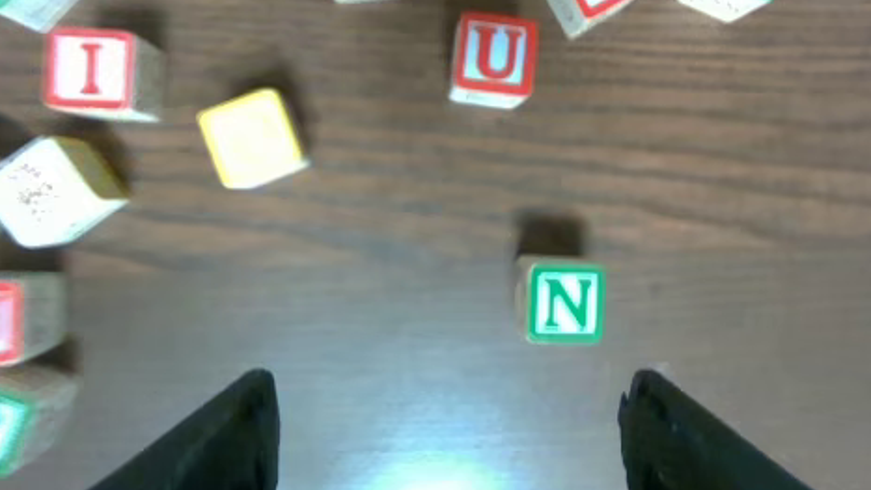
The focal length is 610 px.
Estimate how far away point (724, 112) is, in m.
0.272
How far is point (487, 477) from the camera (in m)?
0.262
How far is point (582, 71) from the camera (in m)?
0.267
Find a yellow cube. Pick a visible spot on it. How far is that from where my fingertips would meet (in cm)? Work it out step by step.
Where the fingertips would meet: at (440, 405), depth ≈ 9.5 cm
Yellow cube: at (252, 142), depth ≈ 22.7 cm
Ahead = object depth − fingertip depth = 22.7 − 9.5 = 13.2 cm
Right of the fingertips ≈ -7.1 cm
Down from the fingertips ≈ -5.2 cm
Straight-line distance = √(ahead² + right² + down²) = √(13.2² + (-7.1)² + (-5.2)²) = 15.9 cm
